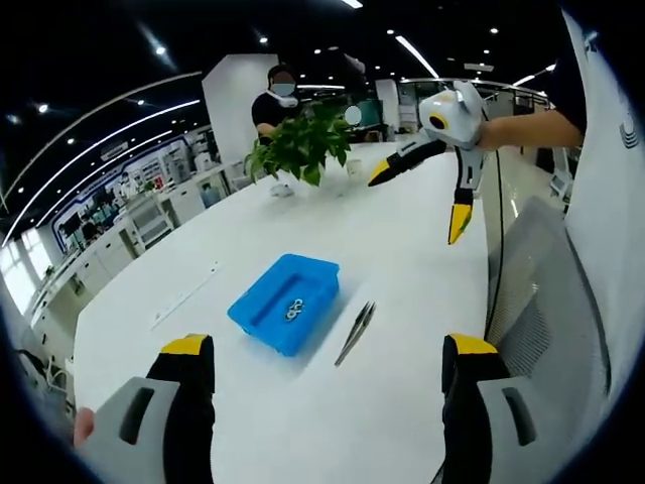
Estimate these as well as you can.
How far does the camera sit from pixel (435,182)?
~70.8 centimeters
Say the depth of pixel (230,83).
~241.1 centimeters
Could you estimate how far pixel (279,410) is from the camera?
~20.6 centimeters
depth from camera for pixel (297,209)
~71.2 centimeters
